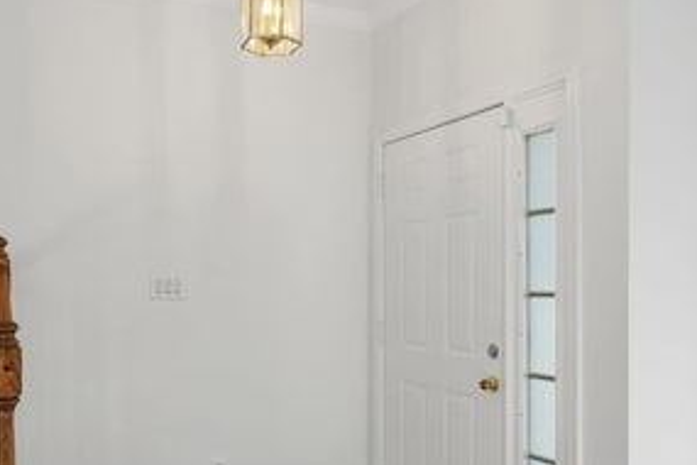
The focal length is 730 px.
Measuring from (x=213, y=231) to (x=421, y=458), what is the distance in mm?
1516

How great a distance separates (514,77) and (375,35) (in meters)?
1.15

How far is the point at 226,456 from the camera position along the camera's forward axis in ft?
11.5

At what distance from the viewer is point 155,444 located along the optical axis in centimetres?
333

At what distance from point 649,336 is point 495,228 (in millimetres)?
778

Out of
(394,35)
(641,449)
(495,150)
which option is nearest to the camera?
(641,449)

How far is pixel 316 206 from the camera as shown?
3876mm

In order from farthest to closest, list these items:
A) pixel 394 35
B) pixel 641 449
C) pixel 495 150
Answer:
pixel 394 35 > pixel 495 150 > pixel 641 449

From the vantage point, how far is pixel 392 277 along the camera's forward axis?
12.6ft

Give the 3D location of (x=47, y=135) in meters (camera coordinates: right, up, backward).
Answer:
(-1.35, 0.43, -3.18)

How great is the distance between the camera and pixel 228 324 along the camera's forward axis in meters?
3.57

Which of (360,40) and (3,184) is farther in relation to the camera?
(360,40)

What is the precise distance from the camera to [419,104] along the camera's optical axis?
3666 millimetres

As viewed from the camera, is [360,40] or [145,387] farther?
[360,40]

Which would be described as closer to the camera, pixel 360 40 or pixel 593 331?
pixel 593 331

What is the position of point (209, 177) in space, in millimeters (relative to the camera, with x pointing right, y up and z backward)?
(-695, 267, -3559)

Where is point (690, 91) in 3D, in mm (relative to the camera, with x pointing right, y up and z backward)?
(1212, 497, -2810)

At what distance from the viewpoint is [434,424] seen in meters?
3.51

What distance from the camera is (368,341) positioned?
157 inches

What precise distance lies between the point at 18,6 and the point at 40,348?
152 cm

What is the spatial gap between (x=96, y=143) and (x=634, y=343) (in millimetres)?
2379

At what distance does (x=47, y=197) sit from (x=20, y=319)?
558mm

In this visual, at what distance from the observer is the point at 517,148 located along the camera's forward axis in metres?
3.11
